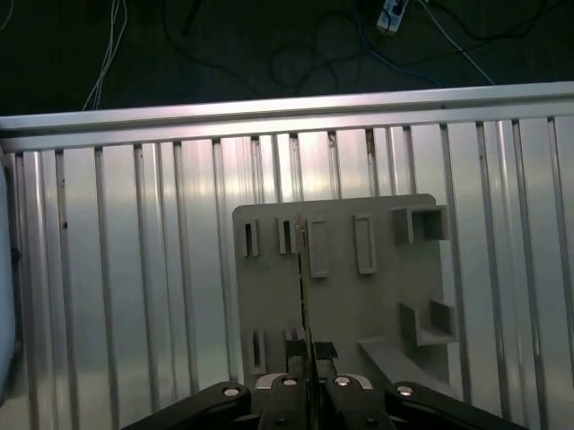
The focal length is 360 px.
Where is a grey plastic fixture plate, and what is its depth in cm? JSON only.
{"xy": [377, 300], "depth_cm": 35.5}
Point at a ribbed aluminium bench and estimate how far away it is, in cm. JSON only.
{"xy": [135, 296], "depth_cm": 35.4}
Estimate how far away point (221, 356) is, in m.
0.35
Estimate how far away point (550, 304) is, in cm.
36.9
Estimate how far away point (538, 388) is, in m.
0.37
